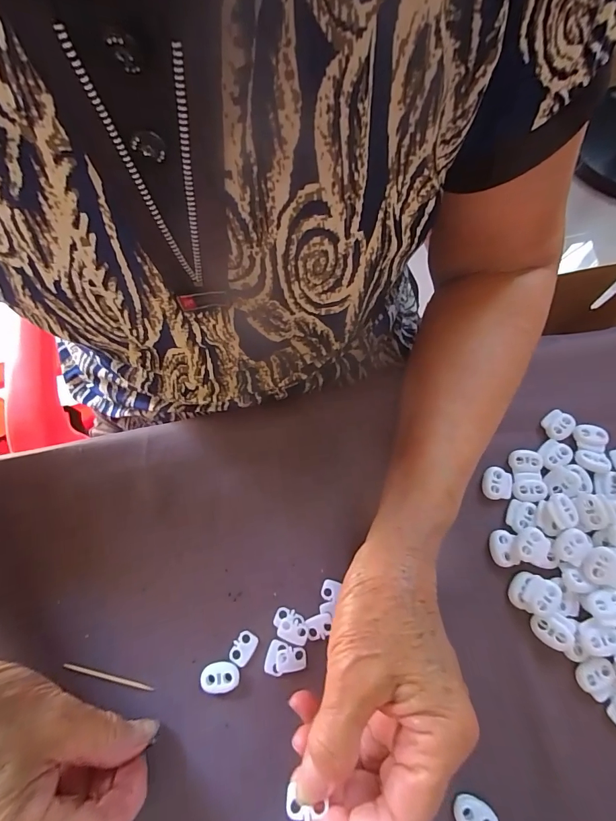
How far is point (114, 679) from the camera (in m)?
0.234
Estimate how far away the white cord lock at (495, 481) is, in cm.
26.7
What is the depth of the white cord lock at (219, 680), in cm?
23.3
